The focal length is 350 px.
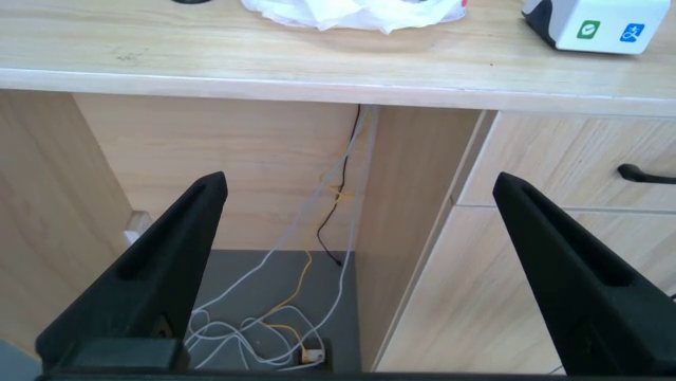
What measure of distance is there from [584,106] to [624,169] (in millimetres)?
113

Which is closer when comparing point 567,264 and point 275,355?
point 567,264

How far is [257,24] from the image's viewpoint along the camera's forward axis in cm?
35.6

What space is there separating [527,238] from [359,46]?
271 mm

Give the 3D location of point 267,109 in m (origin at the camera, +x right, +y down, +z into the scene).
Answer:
(-0.144, -0.202, 0.793)

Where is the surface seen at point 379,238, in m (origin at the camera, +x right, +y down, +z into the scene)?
(0.107, 0.089, 0.759)

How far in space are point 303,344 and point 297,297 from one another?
0.139 m

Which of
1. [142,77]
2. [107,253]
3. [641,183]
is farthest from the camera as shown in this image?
[107,253]

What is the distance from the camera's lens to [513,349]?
25.64 inches

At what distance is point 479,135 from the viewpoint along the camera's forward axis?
0.336m

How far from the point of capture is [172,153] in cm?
88.4

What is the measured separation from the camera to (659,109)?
327 millimetres

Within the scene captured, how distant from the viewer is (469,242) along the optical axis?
43.2 cm

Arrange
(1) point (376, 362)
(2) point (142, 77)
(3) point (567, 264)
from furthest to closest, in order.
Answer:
(1) point (376, 362)
(2) point (142, 77)
(3) point (567, 264)

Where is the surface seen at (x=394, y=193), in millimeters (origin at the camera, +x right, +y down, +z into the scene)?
(115, -8, 627)

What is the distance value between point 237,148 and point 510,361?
2.534ft

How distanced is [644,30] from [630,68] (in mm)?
35

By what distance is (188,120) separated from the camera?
0.811 m

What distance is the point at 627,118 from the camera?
0.337 metres

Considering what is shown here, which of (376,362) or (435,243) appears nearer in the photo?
(435,243)

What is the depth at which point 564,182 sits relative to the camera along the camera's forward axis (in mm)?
404

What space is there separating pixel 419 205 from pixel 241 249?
824 millimetres

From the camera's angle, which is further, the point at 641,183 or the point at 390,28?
the point at 641,183
